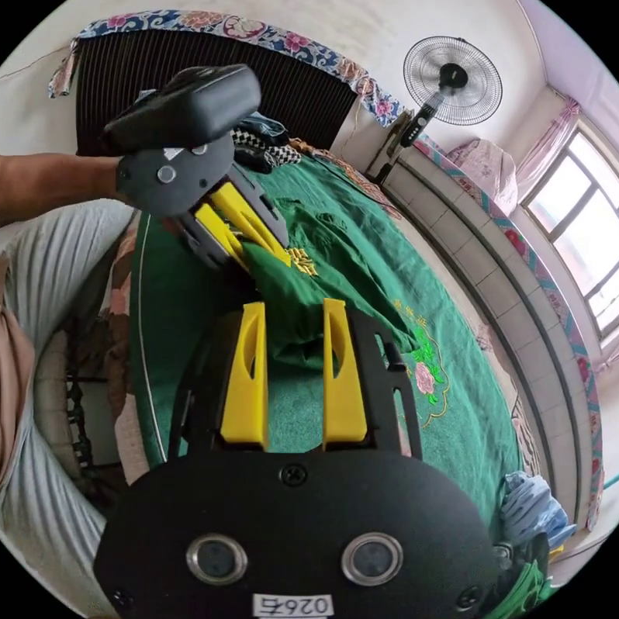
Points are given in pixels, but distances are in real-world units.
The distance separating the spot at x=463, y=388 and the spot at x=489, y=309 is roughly 116cm.
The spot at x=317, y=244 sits 50cm from the camera.
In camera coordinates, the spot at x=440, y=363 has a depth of 53cm.
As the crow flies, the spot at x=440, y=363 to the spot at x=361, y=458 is 60cm.
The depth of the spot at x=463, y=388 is 53cm.
